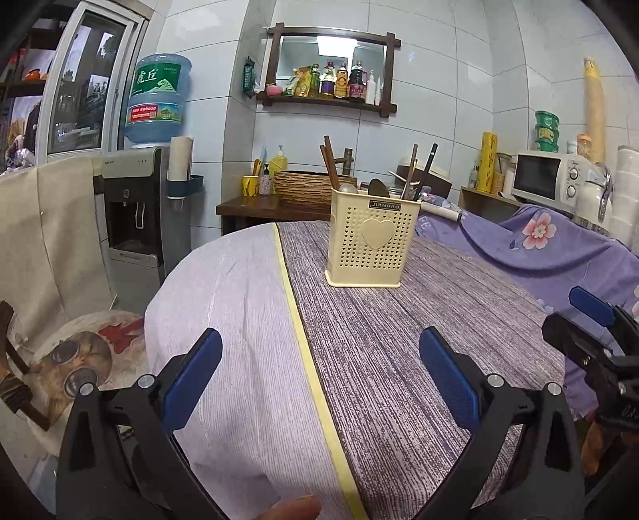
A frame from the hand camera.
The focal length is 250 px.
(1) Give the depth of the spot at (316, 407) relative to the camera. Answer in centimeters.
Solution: 19.1 cm
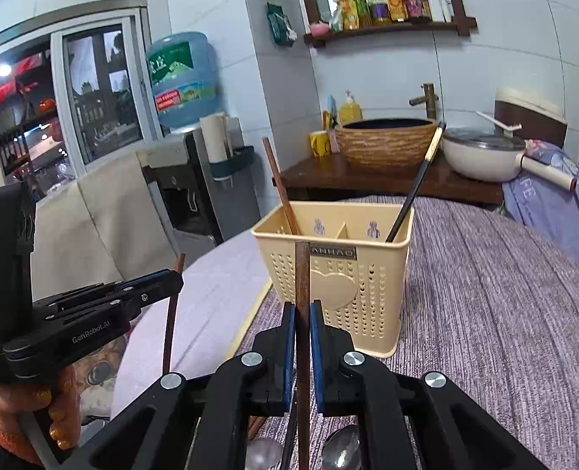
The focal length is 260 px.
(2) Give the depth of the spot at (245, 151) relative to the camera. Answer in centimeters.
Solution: 94.4 cm
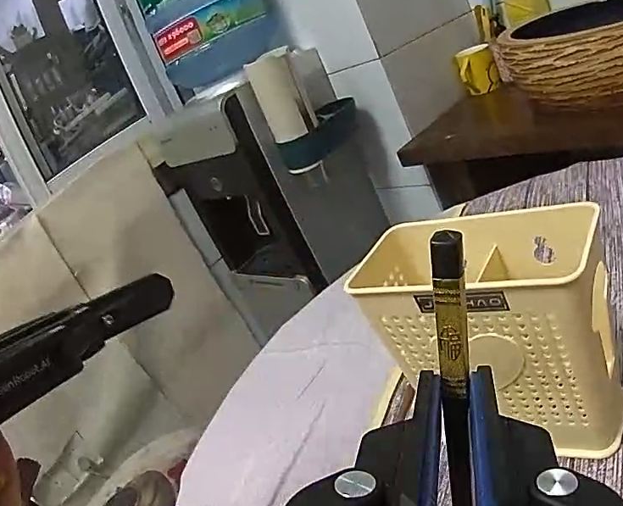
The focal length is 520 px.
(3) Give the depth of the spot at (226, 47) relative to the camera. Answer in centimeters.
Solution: 101.3 cm
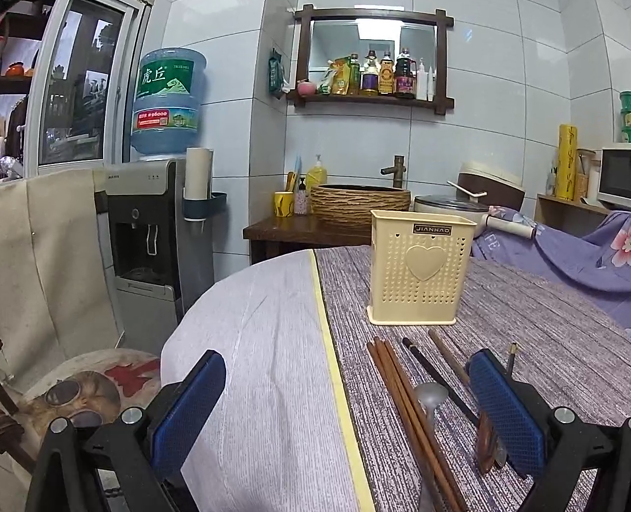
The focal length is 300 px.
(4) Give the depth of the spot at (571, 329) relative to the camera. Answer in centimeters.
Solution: 35.5 cm
